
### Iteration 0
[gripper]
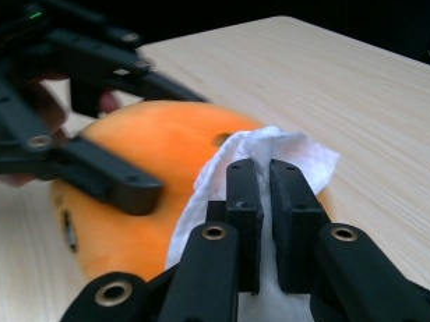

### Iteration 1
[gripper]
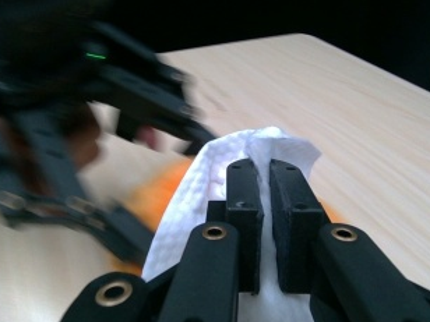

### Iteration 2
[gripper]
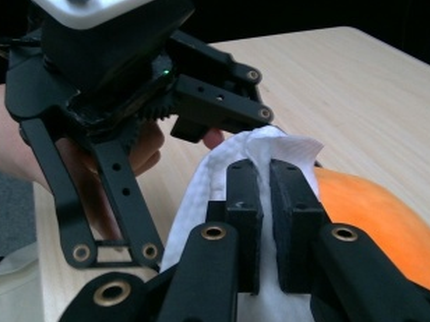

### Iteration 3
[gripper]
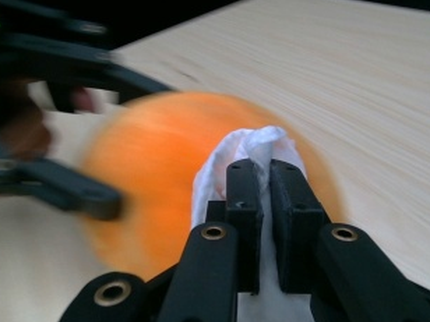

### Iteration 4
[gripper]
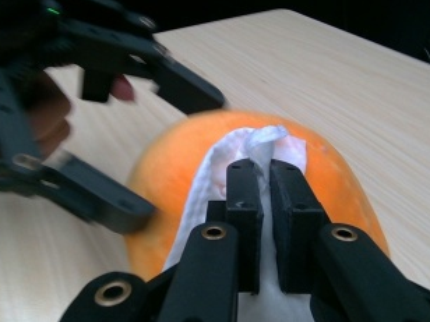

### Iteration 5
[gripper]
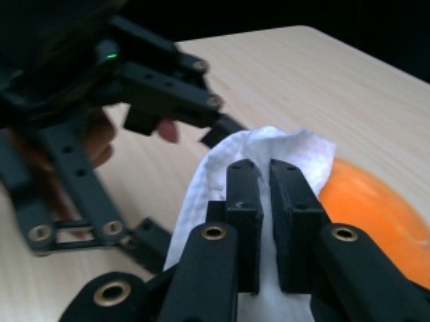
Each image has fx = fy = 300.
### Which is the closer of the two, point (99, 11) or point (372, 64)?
point (99, 11)

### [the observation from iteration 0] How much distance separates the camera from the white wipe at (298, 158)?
roughly 0.119 m

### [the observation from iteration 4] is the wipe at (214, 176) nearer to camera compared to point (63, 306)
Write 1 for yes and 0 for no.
1

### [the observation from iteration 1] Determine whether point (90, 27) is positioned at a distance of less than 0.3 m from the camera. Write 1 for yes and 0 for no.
1

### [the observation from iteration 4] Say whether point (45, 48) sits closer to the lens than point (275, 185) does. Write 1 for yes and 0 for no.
0

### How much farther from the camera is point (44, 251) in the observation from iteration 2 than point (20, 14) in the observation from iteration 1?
0.112 m

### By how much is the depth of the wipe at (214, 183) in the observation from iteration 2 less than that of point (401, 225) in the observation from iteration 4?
0.119 m

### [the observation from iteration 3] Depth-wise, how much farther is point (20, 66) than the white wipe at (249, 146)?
roughly 0.041 m

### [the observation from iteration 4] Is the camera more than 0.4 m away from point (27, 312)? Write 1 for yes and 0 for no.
0

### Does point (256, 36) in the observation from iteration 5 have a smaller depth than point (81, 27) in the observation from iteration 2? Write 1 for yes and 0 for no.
0

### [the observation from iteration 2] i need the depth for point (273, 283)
roughly 0.080 m

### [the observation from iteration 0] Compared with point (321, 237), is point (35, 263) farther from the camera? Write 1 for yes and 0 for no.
1

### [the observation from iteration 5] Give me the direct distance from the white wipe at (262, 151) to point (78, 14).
roughly 0.083 m

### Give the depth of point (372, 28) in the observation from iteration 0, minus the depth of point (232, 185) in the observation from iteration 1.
1.347 m

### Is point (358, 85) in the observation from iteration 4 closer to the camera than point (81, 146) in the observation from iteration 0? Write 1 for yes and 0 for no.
0

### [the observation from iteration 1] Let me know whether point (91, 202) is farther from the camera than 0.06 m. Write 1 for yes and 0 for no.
1

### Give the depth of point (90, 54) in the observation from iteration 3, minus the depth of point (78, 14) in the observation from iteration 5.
0.047 m

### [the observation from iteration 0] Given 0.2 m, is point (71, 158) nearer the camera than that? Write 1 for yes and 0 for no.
1

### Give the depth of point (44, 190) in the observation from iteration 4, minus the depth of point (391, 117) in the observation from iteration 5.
-0.271 m

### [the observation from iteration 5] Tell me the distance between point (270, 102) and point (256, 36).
roughly 0.240 m

